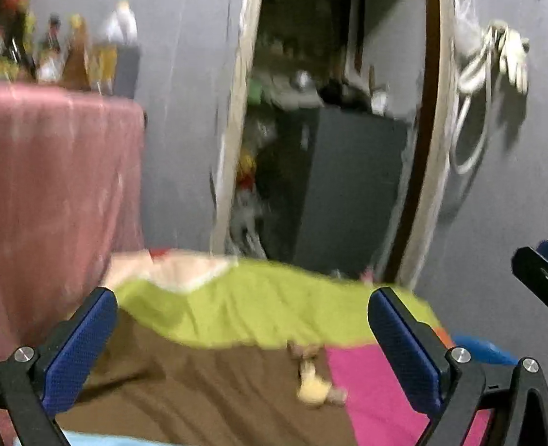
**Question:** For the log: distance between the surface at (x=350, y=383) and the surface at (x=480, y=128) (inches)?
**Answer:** It's about 37.8 inches.

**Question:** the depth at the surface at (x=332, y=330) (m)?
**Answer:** 0.354 meters or so.

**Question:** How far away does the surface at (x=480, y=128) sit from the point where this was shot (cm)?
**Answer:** 80.8 centimeters.

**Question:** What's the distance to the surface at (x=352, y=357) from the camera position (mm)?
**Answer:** I'd say 307 millimeters.

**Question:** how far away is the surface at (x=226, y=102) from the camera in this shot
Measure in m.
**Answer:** About 0.719 meters from the camera.

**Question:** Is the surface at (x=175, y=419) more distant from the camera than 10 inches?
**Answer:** no

